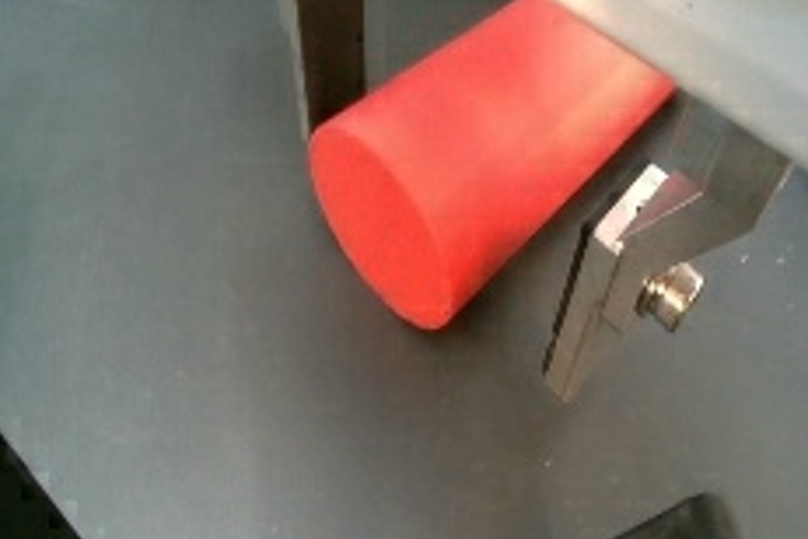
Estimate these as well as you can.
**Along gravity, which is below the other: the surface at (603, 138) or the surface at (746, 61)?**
The one that's lower is the surface at (603, 138).

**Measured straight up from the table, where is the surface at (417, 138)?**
Relative to the table, the height of the surface at (417, 138) is 3.6 centimetres.

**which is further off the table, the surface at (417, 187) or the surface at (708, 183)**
Of the surface at (417, 187) and the surface at (708, 183), the surface at (708, 183) is higher.

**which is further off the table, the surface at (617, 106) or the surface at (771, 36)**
The one that's higher is the surface at (771, 36).

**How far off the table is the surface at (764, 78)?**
The surface at (764, 78) is 8.5 centimetres above the table.

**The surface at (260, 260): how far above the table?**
Measured up from the table, the surface at (260, 260) is at 0.0 centimetres.

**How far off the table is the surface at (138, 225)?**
Measured up from the table, the surface at (138, 225) is at 0.0 centimetres.

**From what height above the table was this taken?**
The lens's height over the table is 11.7 centimetres.

